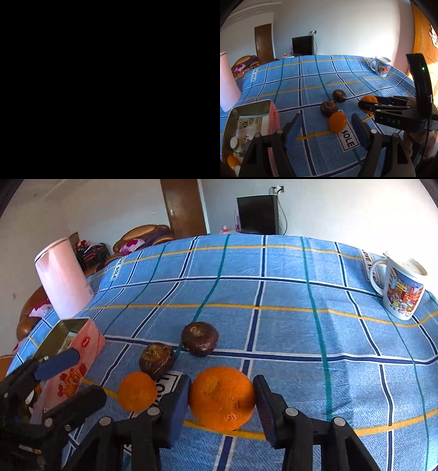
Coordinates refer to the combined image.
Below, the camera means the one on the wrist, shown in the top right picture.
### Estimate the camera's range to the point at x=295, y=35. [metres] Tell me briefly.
The depth is 1.760 metres.

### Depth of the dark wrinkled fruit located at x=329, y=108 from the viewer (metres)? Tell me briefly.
The dark wrinkled fruit located at x=329, y=108 sits about 0.174 metres away.

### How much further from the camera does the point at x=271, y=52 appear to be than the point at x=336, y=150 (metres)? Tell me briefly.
That's about 3.040 metres.

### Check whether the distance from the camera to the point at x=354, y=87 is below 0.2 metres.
no

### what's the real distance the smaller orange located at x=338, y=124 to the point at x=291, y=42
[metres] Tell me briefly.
Close to 2.662 metres.

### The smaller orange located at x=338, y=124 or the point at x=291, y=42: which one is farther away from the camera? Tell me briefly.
The point at x=291, y=42, it's more distant.

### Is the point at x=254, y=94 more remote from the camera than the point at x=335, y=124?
yes

